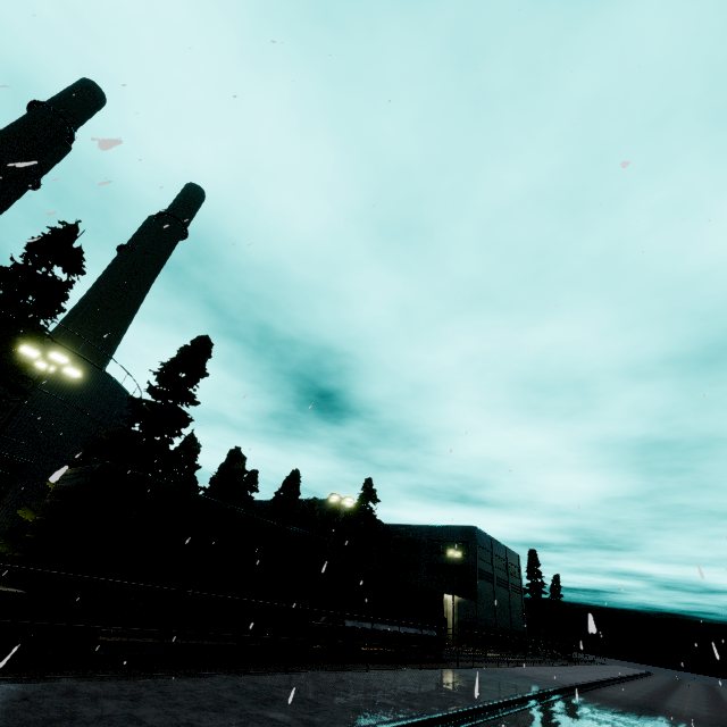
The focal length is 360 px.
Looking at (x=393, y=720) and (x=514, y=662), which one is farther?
(x=514, y=662)

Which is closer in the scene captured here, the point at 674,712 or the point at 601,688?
the point at 674,712

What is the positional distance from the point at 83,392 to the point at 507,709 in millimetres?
28898

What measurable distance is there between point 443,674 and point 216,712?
16616 mm

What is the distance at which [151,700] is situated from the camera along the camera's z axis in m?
8.06

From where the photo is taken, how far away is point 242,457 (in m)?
46.2

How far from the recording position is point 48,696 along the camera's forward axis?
726 cm

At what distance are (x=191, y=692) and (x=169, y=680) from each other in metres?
1.15

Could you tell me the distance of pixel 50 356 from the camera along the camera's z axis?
16.4m

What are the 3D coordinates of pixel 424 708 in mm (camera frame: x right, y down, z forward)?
(1921, 10900, 11492)

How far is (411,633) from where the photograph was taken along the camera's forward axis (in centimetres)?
2236

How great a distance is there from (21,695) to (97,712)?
1645 mm

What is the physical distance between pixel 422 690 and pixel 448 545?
47238mm

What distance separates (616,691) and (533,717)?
22.1 m

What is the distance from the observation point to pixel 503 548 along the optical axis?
6600 cm

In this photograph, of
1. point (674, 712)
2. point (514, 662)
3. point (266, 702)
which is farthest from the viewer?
point (514, 662)

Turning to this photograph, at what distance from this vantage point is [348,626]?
18.3 m

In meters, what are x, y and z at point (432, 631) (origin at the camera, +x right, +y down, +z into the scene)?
(4.63, 18.03, 24.50)

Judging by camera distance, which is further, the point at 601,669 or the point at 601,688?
the point at 601,669

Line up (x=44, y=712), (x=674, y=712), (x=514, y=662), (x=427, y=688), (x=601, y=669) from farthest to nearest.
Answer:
1. (x=601, y=669)
2. (x=514, y=662)
3. (x=674, y=712)
4. (x=427, y=688)
5. (x=44, y=712)

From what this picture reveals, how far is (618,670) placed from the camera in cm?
5059

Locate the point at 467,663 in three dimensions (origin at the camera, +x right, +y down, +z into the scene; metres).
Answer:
(7.60, 21.98, 26.59)

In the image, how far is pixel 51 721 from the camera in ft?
20.3
